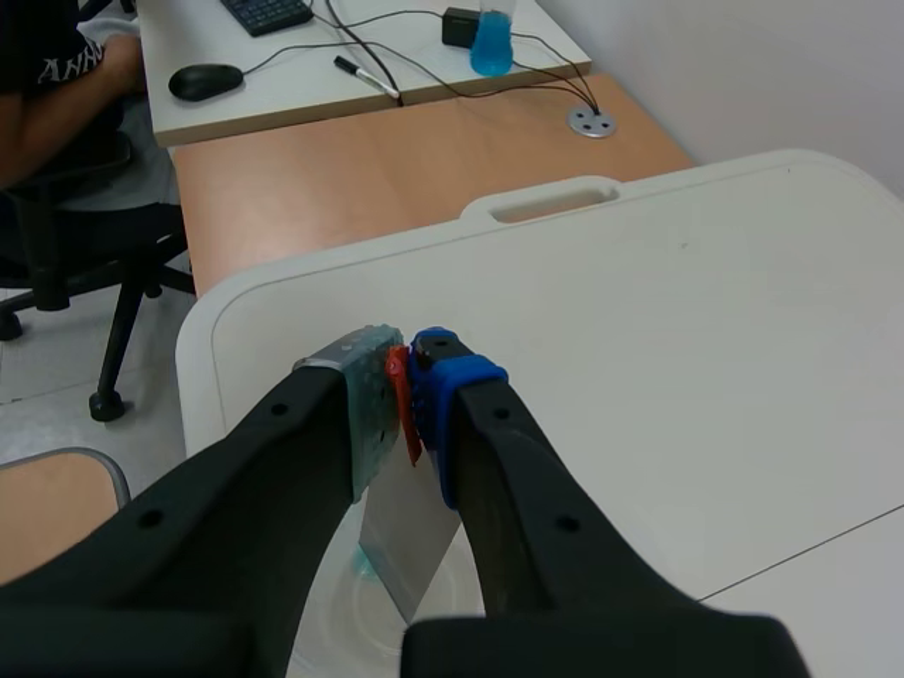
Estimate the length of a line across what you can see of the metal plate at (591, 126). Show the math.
Physical size ≈ 7.1 cm
Edge pixels: (569, 115), (614, 130)
Size in the image = √((614 - 569)² + (130 - 115)²) = 47 px
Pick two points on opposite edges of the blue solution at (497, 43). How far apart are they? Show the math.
Physical size ≈ 5.4 cm
Edge pixels: (475, 43), (510, 43)
Size in the image = 510 - 475 = 35 px
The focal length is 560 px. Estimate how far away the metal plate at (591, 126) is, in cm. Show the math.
Depth = focal length × physical size / size in the image = 560 × 7.1 / 47 = 84.6 cm
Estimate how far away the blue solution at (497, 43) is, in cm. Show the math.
Depth = focal length × physical size / size in the image = 560 × 5.4 / 35 = 86.4 cm
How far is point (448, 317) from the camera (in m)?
0.34
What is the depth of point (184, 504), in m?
0.07
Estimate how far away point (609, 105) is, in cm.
84.6
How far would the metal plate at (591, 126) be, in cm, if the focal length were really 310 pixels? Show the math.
Depth = focal length × physical size / size in the image = 310 × 7.1 / 47 = 46.8 cm
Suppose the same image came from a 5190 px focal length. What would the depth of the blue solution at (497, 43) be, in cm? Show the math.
Depth = focal length × physical size / size in the image = 5190 × 5.4 / 35 = 800.7 cm
